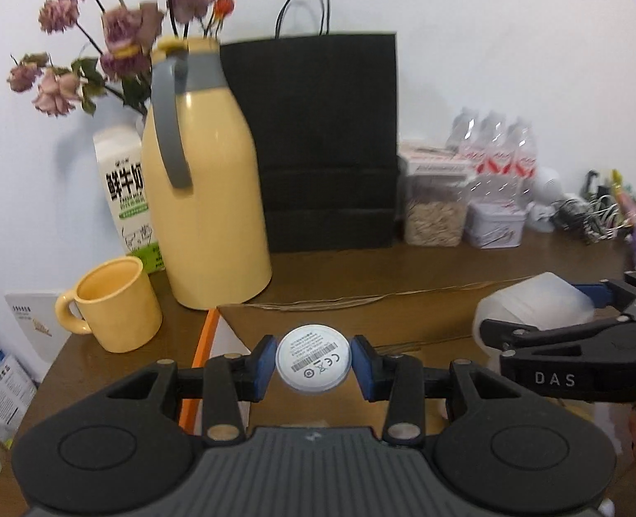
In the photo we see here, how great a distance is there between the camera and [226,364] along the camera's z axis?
3.81 inches

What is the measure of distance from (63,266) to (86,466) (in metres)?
0.874

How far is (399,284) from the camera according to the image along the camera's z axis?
1.321ft

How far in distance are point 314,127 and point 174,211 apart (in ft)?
0.745

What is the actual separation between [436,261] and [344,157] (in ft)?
0.679

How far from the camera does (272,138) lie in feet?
1.374

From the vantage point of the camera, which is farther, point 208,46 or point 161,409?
point 208,46

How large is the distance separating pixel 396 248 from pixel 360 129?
7.59 inches

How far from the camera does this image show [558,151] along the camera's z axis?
516mm

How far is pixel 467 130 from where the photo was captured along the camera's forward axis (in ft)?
1.598

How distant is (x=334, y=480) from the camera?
4.5 cm

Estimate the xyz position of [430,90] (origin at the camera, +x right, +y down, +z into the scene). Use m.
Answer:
(0.204, -0.304, 0.475)

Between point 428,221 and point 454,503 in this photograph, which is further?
point 428,221

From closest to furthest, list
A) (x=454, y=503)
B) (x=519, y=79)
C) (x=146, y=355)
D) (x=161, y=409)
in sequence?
(x=454, y=503) < (x=161, y=409) < (x=146, y=355) < (x=519, y=79)

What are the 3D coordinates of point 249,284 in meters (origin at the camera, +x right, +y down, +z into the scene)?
(-0.084, 0.033, 0.376)

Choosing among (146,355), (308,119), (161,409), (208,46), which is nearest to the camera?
(161,409)

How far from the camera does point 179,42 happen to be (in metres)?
0.226

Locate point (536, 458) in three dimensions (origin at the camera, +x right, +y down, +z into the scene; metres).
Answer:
(0.044, 0.040, 0.040)

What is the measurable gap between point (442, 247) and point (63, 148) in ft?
2.637

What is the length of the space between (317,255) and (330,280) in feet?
0.228

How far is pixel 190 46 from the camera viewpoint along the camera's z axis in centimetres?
24.1

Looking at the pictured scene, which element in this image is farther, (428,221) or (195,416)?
(428,221)

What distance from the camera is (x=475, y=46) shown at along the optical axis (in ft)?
1.382
